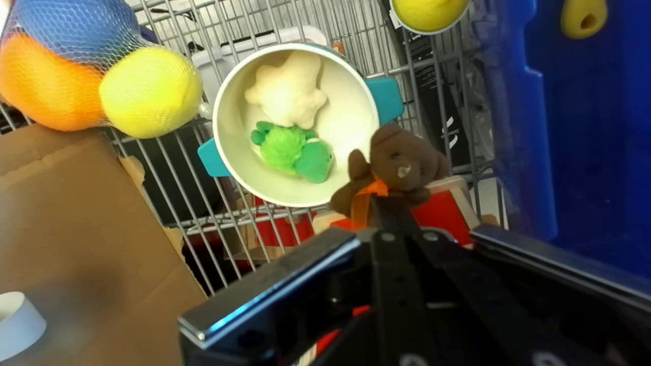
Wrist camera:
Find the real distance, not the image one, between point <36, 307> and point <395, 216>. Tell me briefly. About 12.1 inches, straight-line.
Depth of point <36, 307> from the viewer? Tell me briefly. Roughly 11.6 inches.
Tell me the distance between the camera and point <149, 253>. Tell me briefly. 15.0 inches, roughly.
